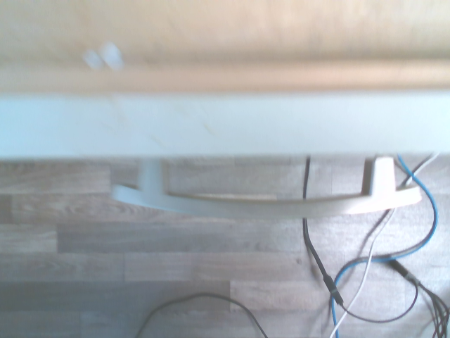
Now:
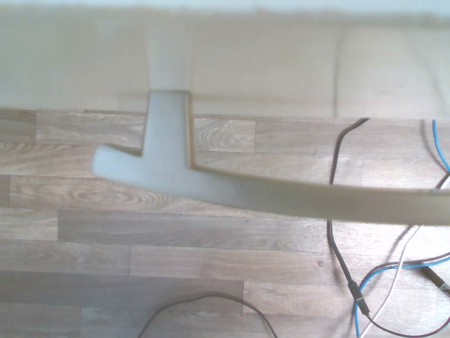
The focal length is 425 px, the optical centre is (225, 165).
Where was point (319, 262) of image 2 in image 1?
[297, 260]
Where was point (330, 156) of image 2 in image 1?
[302, 165]
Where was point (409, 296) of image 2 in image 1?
[379, 287]
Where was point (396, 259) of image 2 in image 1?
[366, 254]
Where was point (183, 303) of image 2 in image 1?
[176, 304]
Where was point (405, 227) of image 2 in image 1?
[372, 224]
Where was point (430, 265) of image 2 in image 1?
[397, 258]
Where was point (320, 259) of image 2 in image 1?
[298, 257]
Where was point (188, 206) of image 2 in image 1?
[176, 215]
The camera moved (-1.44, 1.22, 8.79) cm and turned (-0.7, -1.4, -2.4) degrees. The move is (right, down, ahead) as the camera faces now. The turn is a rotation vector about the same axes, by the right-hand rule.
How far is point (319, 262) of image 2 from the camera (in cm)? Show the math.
In image 1: (297, 260)
Lens distortion: small
Corrected for the turn = (297, 260) rotated by (0.7, 1.4, 2.4) degrees = (304, 258)
Parallax in x = 304 - 319 = -15 px
Pixels from centre = 304 - 225 = 79 px
Depth = (focal length × move right - pixels from centre × move ahead) / parallax = (425 × (-1.44) - 79 × 8.79) / (-15) = (-612 - 694.41) / (-15) = -1306.41 / (-15) = 87.1 cm
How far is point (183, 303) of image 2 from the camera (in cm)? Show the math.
In image 1: (176, 304)
Lens distortion: small
Corrected for the turn = (176, 304) rotated by (0.7, 1.4, 2.4) degrees = (181, 296)
Parallax in y = 296 - 303 = -7 px, too small to triangulate
Estimated depth ≈ 87.8 cm
